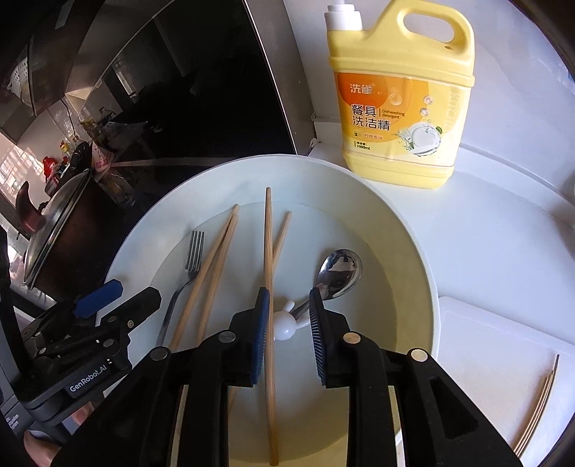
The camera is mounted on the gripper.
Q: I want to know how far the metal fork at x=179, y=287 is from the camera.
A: 21.3 cm
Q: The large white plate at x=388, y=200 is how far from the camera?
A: 13.9 cm
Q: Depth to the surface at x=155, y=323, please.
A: 19.8 cm
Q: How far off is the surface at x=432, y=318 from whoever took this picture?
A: 9.5 cm
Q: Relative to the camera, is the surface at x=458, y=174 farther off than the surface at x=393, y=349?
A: Yes
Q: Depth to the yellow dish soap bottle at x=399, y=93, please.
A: 14.1 cm
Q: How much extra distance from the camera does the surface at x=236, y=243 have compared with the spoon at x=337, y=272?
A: 5.3 cm
